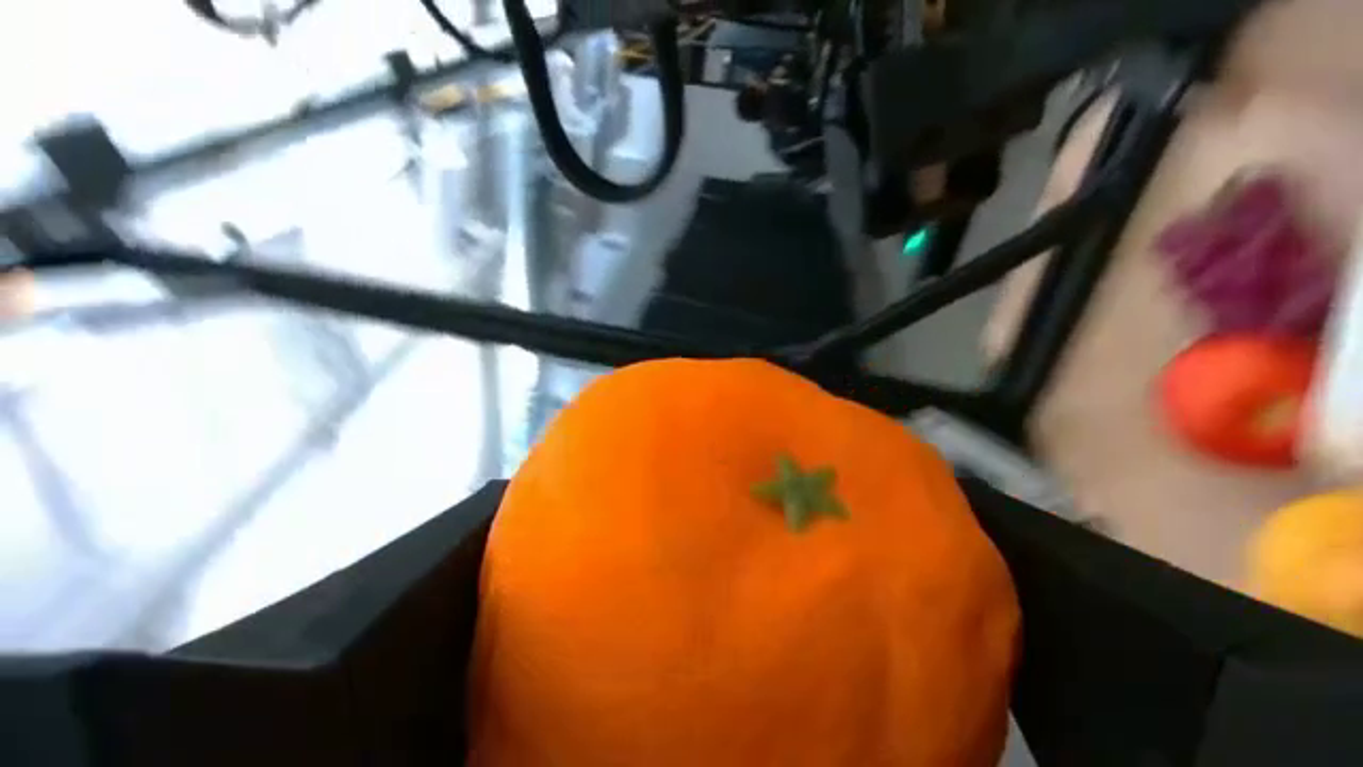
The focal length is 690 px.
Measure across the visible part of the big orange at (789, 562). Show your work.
True span ≈ 6.1 cm
Edge pixels: (482, 562), (1004, 562)
Span in pixels = 1004 − 482 = 522 px
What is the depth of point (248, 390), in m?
2.893
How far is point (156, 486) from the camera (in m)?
2.642
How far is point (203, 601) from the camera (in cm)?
274.8
